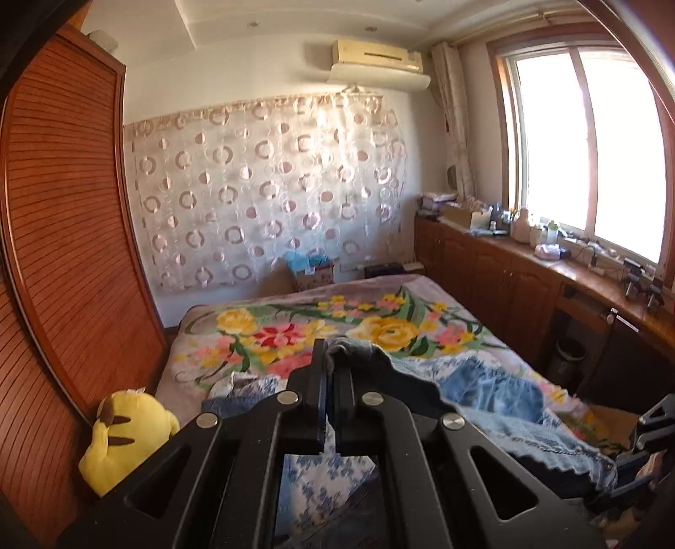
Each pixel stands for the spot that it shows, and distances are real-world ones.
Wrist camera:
Q1. Judging from the image, how far is point (395, 132) from point (417, 235)?
A1. 1.0 m

Q2. Can you tell if point (395, 132) is more than 3 m away from the camera?
A2. no

Q3. I want to know how far point (417, 235) is from the camera.
A3. 2.3 m

Q4. Say how far point (161, 166) is from point (316, 302).
A4. 1.6 m

Q5. Please determine how far apart point (226, 107) and point (332, 237) are.
A5. 1.4 m

Q6. Tell me by how much point (332, 237) is farther from the camera than point (306, 473).
A6. 1.8 m

